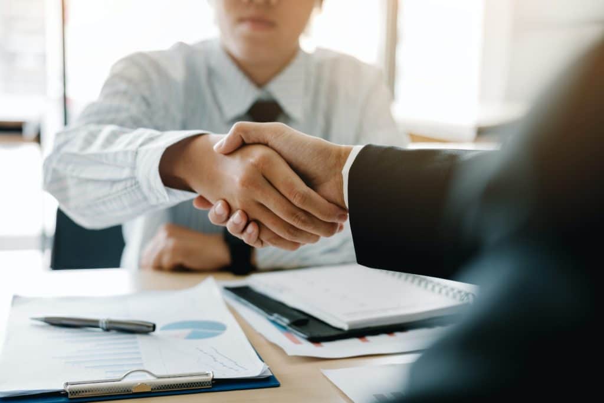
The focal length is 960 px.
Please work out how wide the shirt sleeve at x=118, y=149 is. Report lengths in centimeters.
17.2
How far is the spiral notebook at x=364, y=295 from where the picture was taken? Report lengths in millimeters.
997
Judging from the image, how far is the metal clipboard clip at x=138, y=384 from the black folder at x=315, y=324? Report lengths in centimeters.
21.4
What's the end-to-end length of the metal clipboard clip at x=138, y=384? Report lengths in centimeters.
11.9
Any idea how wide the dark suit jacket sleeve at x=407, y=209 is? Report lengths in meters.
0.138
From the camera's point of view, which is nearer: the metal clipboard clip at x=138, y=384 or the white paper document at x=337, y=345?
metal clipboard clip
